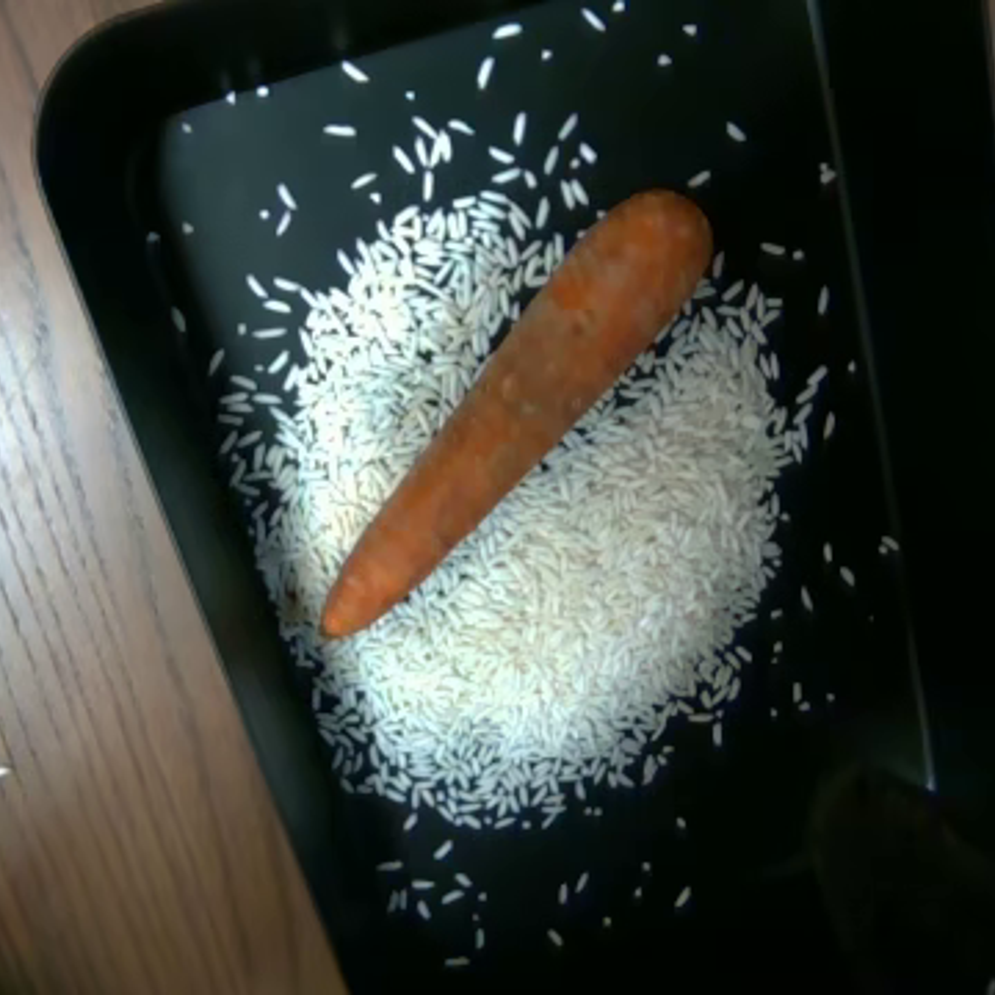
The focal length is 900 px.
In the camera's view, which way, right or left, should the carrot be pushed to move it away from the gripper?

right

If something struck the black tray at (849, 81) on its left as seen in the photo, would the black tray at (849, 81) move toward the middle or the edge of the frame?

the edge

